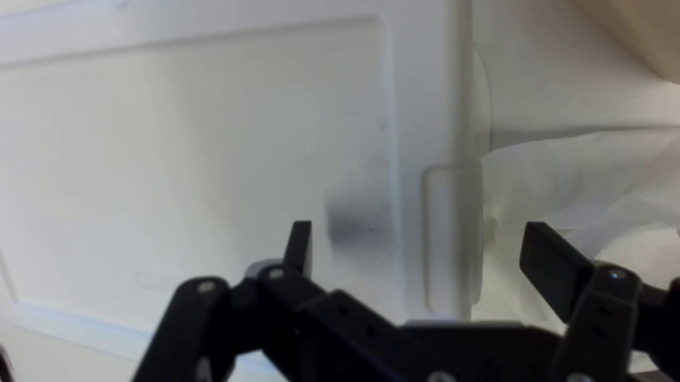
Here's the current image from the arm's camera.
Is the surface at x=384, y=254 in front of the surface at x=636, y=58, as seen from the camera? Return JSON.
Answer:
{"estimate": true}
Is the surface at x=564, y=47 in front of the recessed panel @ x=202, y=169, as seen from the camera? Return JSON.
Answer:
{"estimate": false}
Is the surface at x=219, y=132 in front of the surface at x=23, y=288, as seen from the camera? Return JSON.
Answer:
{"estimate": true}
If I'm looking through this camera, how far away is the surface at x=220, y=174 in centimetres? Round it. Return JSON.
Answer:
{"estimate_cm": 17}
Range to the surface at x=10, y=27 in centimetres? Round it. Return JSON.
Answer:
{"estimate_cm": 19}
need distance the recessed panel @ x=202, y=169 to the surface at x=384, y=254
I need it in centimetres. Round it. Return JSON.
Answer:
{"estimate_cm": 9}
